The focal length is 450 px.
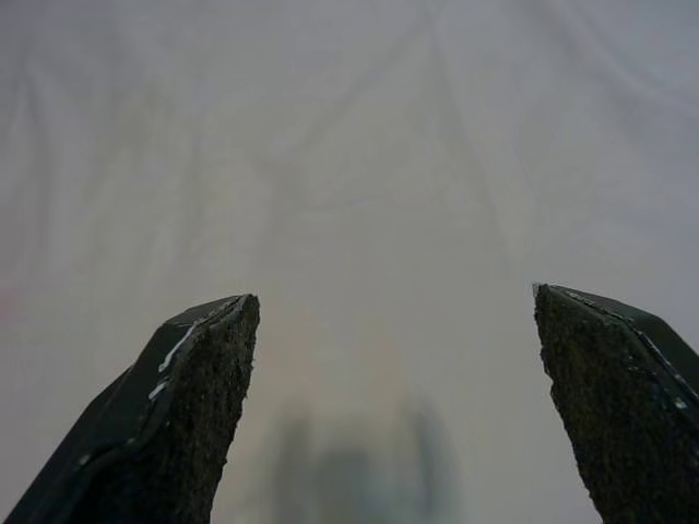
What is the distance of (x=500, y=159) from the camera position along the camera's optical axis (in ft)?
1.161

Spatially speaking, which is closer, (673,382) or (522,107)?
(673,382)

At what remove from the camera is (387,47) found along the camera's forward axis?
1.542 ft

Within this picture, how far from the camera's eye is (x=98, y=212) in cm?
44.4

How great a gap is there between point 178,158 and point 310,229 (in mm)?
188

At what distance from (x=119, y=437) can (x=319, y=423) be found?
23.9cm

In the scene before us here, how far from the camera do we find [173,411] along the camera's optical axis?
0.209ft

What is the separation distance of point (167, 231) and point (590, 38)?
421mm

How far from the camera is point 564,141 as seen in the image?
1.143 feet

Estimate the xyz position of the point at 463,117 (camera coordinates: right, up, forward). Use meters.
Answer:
(0.097, 0.127, 0.389)

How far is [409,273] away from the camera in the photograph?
320 millimetres

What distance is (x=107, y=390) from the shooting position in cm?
6.6

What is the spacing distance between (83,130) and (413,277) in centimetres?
44.7

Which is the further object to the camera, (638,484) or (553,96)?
(553,96)

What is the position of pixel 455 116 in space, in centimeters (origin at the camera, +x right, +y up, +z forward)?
(9.1, 12.9, 39.2)

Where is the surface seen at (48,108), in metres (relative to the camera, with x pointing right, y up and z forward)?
(-0.388, 0.197, 0.564)

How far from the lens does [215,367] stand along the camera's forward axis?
8.0 centimetres

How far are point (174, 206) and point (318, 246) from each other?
0.161 metres

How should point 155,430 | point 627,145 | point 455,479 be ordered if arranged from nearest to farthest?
point 155,430, point 455,479, point 627,145

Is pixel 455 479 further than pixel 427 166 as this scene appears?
No

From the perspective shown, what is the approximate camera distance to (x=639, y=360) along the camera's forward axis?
66mm

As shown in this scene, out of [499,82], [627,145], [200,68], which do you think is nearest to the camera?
[627,145]

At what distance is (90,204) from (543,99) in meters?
0.444
